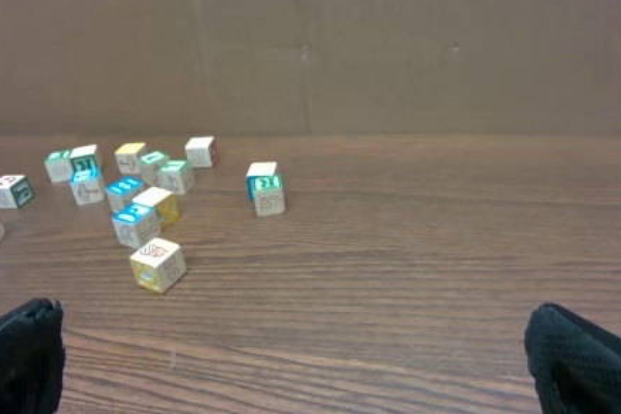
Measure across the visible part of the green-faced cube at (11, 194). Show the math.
Actual size ≈ 4.0 cm
Endpoints: (4, 176), (17, 207)
Apparent size = √((17 − 4)² + (207 − 176)²) = 34 px
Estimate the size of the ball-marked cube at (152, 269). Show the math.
Actual size ≈ 4.3 cm
Endpoints: (138, 281), (179, 248)
Apparent size = √((179 − 138)² + (281 − 248)²) = 53 px
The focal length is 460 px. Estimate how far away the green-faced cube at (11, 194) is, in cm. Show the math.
Depth = focal length × actual size ÷ apparent size = 460 × 4.0 ÷ 34 = 54.1 cm
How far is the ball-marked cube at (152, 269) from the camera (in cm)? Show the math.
Depth = focal length × actual size ÷ apparent size = 460 × 4.3 ÷ 53 = 37.3 cm
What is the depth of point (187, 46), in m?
0.643
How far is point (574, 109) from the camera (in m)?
0.564
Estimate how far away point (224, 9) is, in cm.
60.4
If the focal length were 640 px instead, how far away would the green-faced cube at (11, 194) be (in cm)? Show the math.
Depth = focal length × actual size ÷ apparent size = 640 × 4.0 ÷ 34 = 75.3 cm
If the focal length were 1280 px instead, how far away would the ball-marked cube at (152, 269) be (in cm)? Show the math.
Depth = focal length × actual size ÷ apparent size = 1280 × 4.3 ÷ 53 = 103.8 cm
